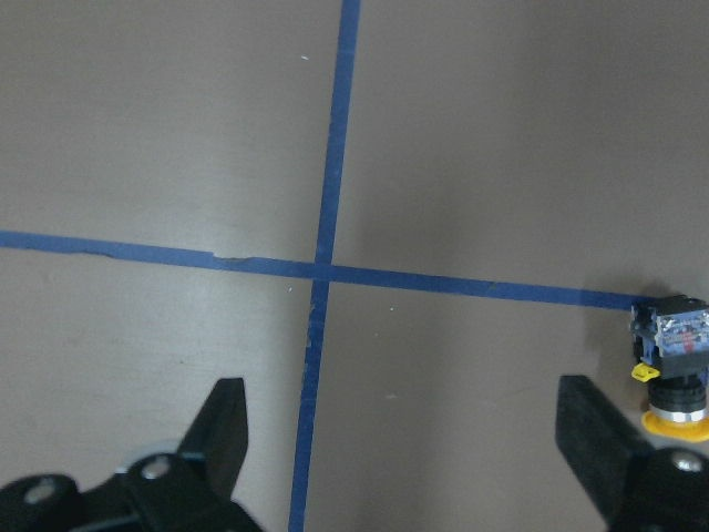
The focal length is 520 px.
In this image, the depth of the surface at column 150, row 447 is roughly 32.0 centimetres.
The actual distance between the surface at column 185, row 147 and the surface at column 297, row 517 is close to 23.9 centimetres.
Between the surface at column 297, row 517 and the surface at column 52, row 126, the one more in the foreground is the surface at column 52, row 126.
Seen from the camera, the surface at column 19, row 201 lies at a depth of 28.9 centimetres.
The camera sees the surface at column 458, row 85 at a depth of 28.0 centimetres.
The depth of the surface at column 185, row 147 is 28.4 centimetres.
